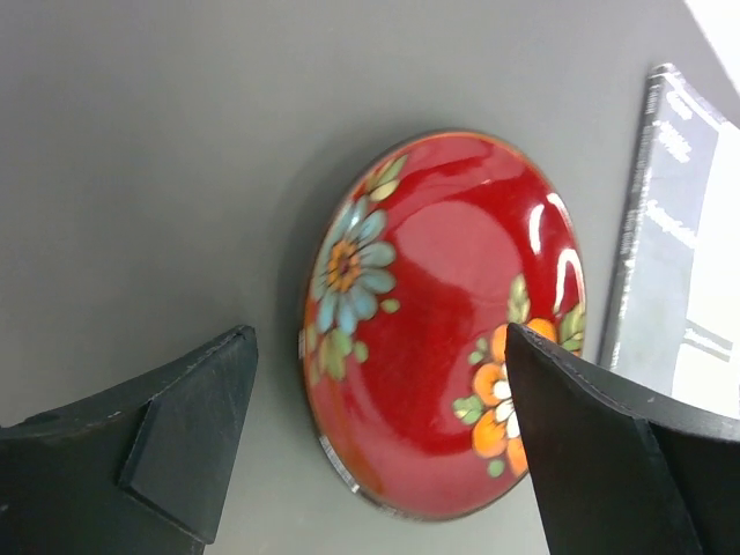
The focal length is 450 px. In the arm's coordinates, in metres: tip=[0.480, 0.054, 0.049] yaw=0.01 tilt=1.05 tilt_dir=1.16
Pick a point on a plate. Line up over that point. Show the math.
Plate: pixel (448, 245)
Spot straight below the gripper: (351, 332)
Gap right in the picture ≈ 0.047 m
Gap up in the picture ≈ 0.035 m
Picture right, in the arm's axes = (cos(yaw), sin(yaw)) = (cos(0.01), sin(0.01)) = (1.000, 0.010)
Picture up, in the arm's axes = (-sin(yaw), cos(yaw)) = (-0.010, 1.000)
Move = gap right · picture right + gap up · picture up = 0.047 · (1.000, 0.010) + 0.035 · (-0.010, 1.000) = (0.047, 0.035) m
Target = tip + move = (0.480, 0.054) + (0.047, 0.035) = (0.527, 0.089) m
Distance to move = √(0.047² + 0.035²) = 0.059 m
Already lined up (within 0.02 m)? 0.059 ≥ 0.02, so no
